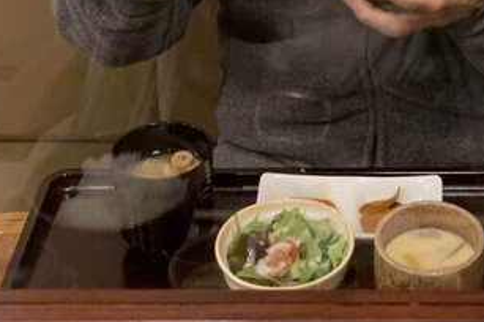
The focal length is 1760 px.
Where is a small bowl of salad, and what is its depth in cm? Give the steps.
Location: (286, 247)
Opposite edges: (215, 251), (353, 242)
Size in the image = √((353 - 215)² + (251 - 242)²) = 138 px
Physical size ≈ 9.3 cm
Depth = focal length × physical size / size in the image = 1760 × 9.3 / 138 = 118.6 cm
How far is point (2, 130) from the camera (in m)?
1.30
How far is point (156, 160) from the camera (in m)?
1.26
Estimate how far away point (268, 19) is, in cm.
133.9
